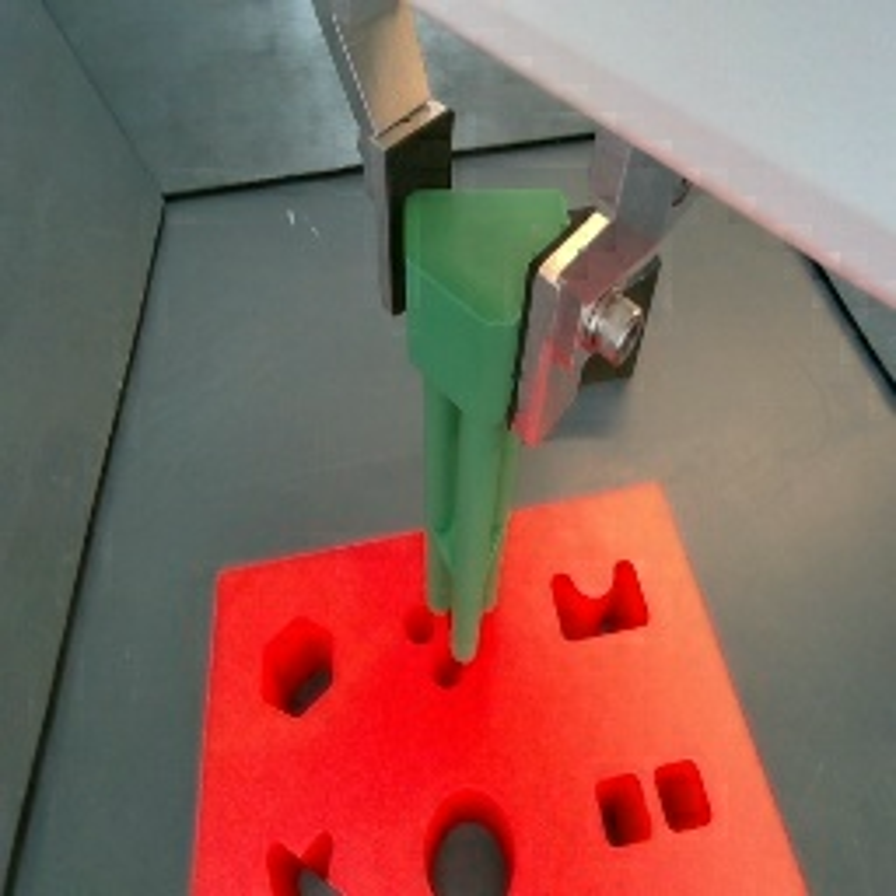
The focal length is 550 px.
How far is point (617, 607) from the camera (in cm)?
27.5
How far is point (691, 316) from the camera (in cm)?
40.7
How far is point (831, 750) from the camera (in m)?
0.266
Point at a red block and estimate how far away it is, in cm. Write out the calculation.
Location: (600, 733)
Opposite edges: (211, 691), (733, 691)
Apparent size = 733 - 211 = 522 px
Physical size ~ 22.7 cm
Depth = focal length * physical size / apparent size = 550 * 22.7 / 522 = 23.9 cm
